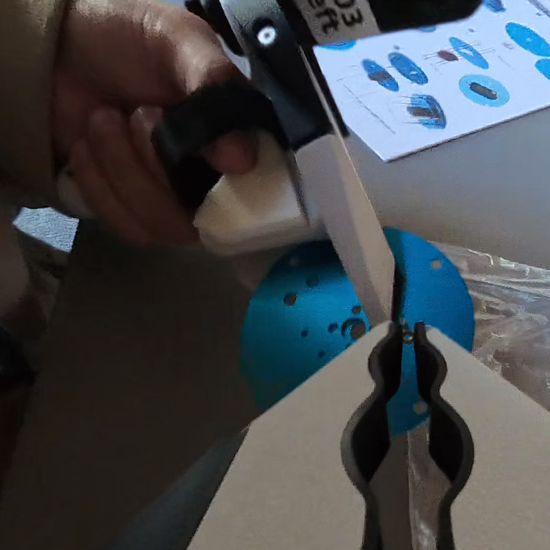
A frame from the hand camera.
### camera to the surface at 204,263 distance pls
Roughly 29.3cm

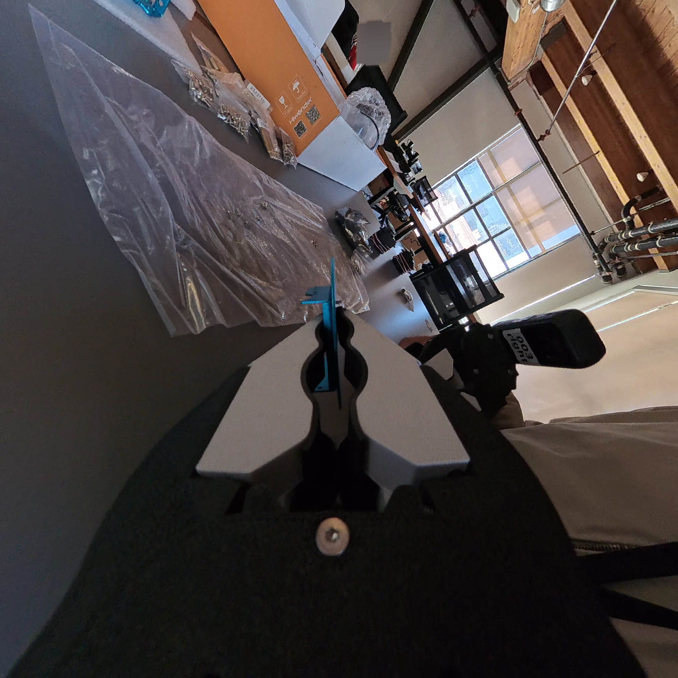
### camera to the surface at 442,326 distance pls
Roughly 231.9cm

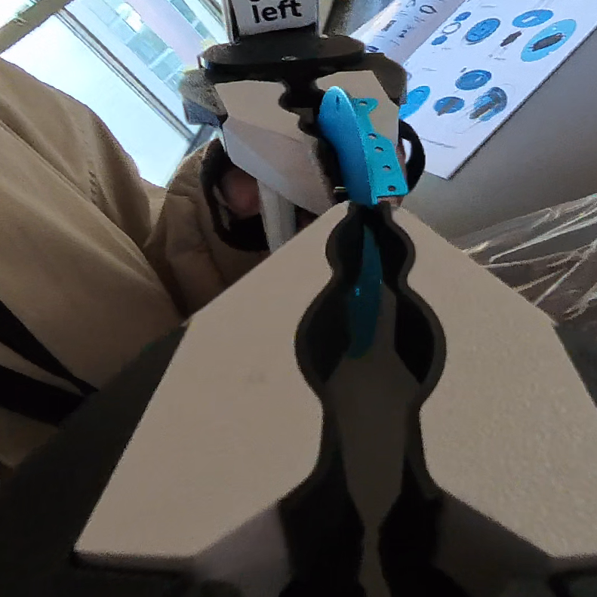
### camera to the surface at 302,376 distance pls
Roughly 8.7cm

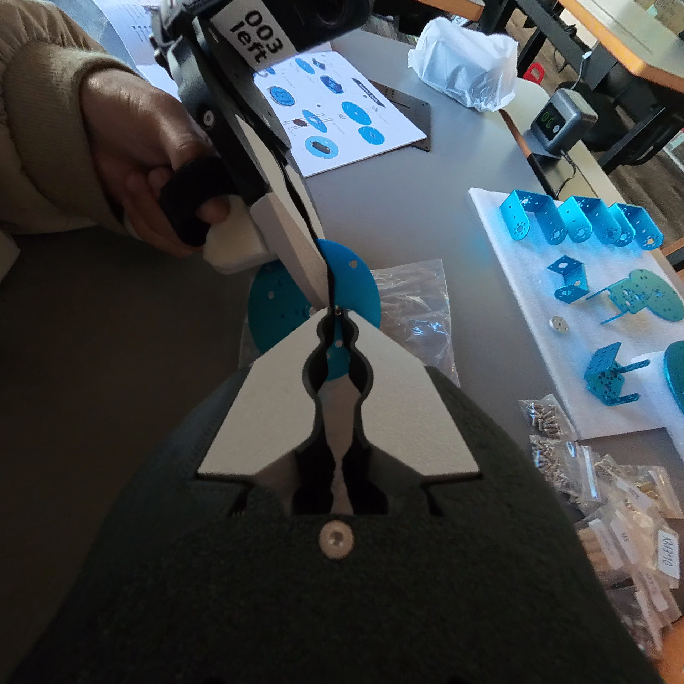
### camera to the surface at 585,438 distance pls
Roughly 24.8cm

